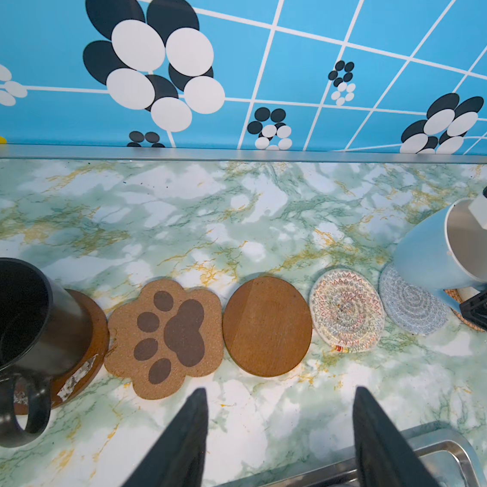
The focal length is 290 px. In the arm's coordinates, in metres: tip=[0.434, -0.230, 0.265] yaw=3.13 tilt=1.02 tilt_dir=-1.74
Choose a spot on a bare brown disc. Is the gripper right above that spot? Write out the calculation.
Bare brown disc: pixel (268, 325)
Spot straight below the gripper: (215, 414)
Offset right in the picture ≈ 0.053 m
Offset up in the picture ≈ 0.089 m
Picture right, in the arm's axes = (cos(yaw), sin(yaw)) = (cos(3.13), sin(3.13)) = (-1.000, 0.012)
Picture up, in the arm's axes = (-sin(yaw), cos(yaw)) = (-0.012, -1.000)
Move = offset right × picture right + offset up × picture up = 0.053 × (-1.000, 0.012) + 0.089 × (-0.012, -1.000) = (-0.054, -0.088) m
Target = tip + move = (0.434, -0.230) + (-0.054, -0.088) = (0.380, -0.318) m
Distance to move = √((-0.054)² + (-0.088)²) = 0.103 m
Lined up (within 0.02 m)? 0.103 ≥ 0.02, so no
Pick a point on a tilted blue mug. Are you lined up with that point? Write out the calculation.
Tilted blue mug: pixel (424, 255)
Spot straight below the gripper: (215, 414)
Offset right in the picture ≈ 0.198 m
Offset up in the picture ≈ 0.137 m
Picture right, in the arm's axes = (cos(yaw), sin(yaw)) = (cos(3.13), sin(3.13)) = (-1.000, 0.012)
Picture up, in the arm's axes = (-sin(yaw), cos(yaw)) = (-0.012, -1.000)
Move = offset right × picture right + offset up × picture up = 0.198 × (-1.000, 0.012) + 0.137 × (-0.012, -1.000) = (-0.200, -0.135) m
Target = tip + move = (0.434, -0.230) + (-0.200, -0.135) = (0.234, -0.365) m
Distance to move = √((-0.200)² + (-0.135)²) = 0.241 m
Lined up (within 0.02 m)? 0.241 ≥ 0.02, so no
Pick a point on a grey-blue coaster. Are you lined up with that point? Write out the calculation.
Grey-blue coaster: pixel (411, 306)
Spot straight below the gripper: (215, 414)
Offset right in the picture ≈ 0.259 m
Offset up in the picture ≈ 0.125 m
Picture right, in the arm's axes = (cos(yaw), sin(yaw)) = (cos(3.13), sin(3.13)) = (-1.000, 0.012)
Picture up, in the arm's axes = (-sin(yaw), cos(yaw)) = (-0.012, -1.000)
Move = offset right × picture right + offset up × picture up = 0.259 × (-1.000, 0.012) + 0.125 × (-0.012, -1.000) = (-0.261, -0.122) m
Target = tip + move = (0.434, -0.230) + (-0.261, -0.122) = (0.173, -0.352) m
Distance to move = √((-0.261)² + (-0.122)²) = 0.288 m
Lined up (within 0.02 m)? 0.288 ≥ 0.02, so no
